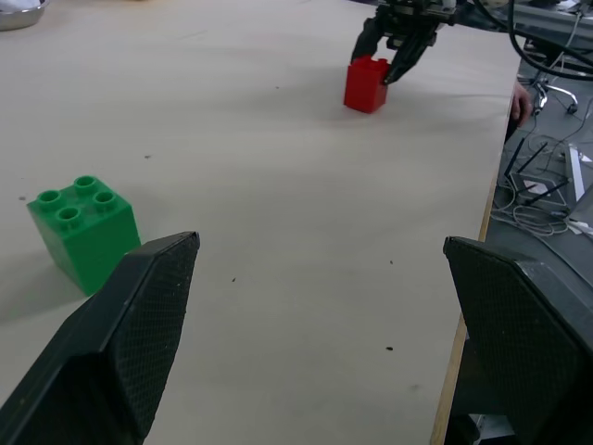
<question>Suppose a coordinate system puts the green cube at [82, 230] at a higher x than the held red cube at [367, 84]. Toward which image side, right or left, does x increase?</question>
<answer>left</answer>
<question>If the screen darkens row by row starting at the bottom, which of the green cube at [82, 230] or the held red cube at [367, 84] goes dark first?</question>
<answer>the green cube</answer>
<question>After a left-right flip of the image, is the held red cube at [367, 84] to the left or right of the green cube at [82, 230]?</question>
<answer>left</answer>
